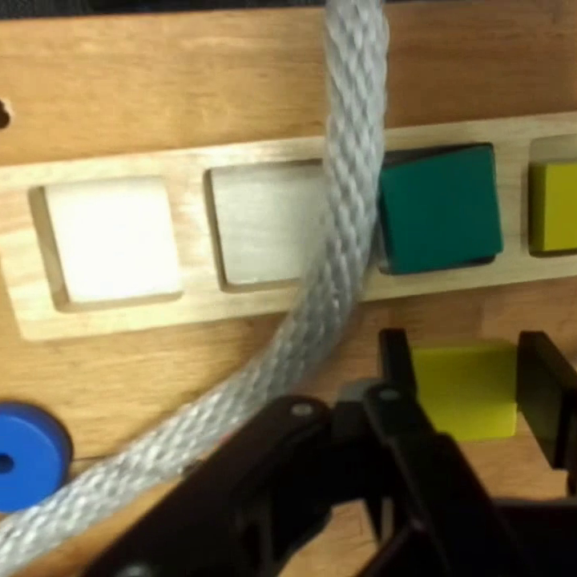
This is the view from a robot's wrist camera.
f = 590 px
Could a parallel gripper set to 0.81 in close around the green block at pixel (440, 203)? Write 1 for yes and 0 for no.
0
